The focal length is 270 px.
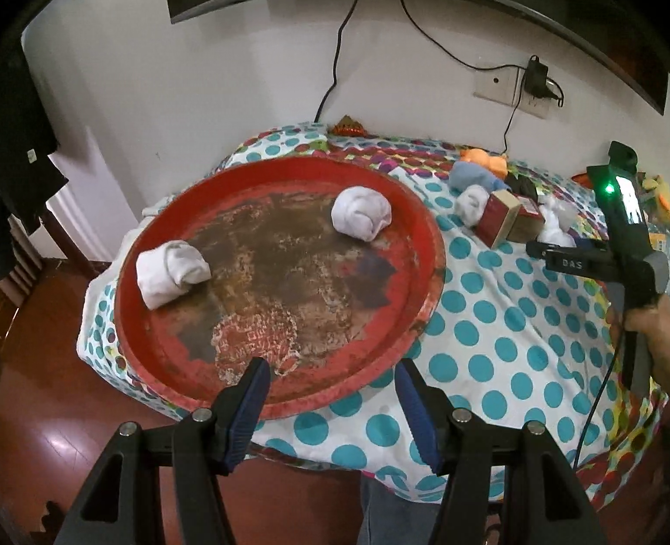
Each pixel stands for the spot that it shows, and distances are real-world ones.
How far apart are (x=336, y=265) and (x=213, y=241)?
0.149 metres

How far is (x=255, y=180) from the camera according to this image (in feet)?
1.148

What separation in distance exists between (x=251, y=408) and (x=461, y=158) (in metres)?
0.420

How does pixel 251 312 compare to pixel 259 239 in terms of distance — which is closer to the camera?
pixel 251 312

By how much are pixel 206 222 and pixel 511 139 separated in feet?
1.866

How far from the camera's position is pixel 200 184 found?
311 mm

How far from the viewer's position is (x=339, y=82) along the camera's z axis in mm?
403

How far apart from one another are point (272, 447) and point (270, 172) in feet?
1.081

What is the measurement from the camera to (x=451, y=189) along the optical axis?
342 mm

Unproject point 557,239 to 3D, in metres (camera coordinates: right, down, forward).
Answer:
(0.260, -0.043, 0.230)

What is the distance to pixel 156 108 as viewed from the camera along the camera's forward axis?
0.448 meters

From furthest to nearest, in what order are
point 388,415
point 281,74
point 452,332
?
point 281,74, point 452,332, point 388,415

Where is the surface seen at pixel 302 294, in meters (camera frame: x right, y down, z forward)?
(-0.029, 0.020, 0.235)

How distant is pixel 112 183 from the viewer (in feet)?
2.084

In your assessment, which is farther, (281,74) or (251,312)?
(281,74)

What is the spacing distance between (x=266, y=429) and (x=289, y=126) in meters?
0.490

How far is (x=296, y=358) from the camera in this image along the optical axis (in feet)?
0.642

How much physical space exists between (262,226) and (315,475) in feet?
2.193

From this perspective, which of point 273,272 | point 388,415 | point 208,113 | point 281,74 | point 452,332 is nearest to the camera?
point 388,415

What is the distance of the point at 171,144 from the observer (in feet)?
1.740

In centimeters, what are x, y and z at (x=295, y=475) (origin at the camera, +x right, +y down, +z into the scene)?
(-10.9, 55.6, 57.7)

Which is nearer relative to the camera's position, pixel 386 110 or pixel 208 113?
pixel 386 110

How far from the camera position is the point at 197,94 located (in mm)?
429
